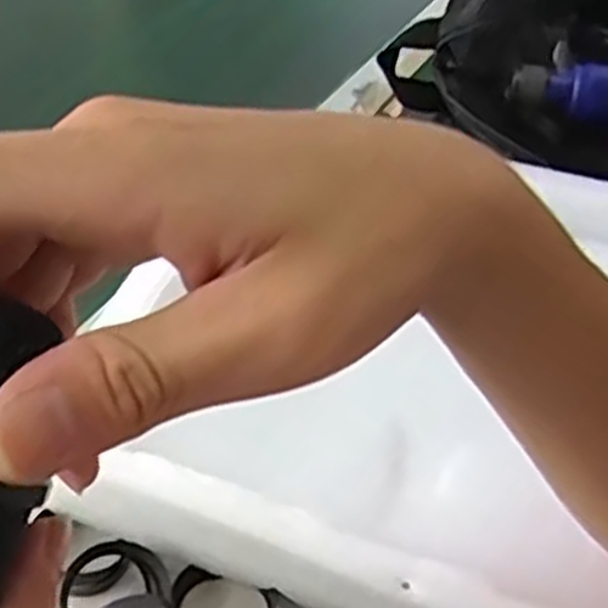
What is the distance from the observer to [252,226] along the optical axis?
172mm

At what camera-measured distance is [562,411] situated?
0.27 metres

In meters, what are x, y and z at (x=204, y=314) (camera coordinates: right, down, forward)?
(-0.019, 0.002, 0.170)

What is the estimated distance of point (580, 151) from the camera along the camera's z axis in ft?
2.00

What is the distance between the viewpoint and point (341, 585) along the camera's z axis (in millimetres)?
358

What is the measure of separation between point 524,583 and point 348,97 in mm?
432

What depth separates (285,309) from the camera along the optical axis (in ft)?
0.56

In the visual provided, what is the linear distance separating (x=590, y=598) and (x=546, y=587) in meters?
0.02

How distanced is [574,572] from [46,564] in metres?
0.25

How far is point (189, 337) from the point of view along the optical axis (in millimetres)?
168

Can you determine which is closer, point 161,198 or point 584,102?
point 161,198

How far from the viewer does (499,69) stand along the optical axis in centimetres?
64.1

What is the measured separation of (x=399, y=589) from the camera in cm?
35.2

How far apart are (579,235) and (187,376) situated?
420 mm

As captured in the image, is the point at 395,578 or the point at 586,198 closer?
the point at 395,578

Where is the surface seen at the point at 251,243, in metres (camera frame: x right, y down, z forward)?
(-0.010, -0.012, 0.173)

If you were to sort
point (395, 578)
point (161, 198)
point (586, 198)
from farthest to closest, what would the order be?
point (586, 198) > point (395, 578) > point (161, 198)

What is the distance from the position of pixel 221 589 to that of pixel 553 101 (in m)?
0.38

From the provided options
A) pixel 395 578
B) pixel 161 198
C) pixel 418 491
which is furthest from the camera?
pixel 418 491

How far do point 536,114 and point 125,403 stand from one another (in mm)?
500

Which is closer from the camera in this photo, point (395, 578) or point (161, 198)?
point (161, 198)

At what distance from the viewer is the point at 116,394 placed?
164mm

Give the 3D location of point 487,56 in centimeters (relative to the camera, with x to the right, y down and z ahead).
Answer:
(12.9, -17.5, 63.5)
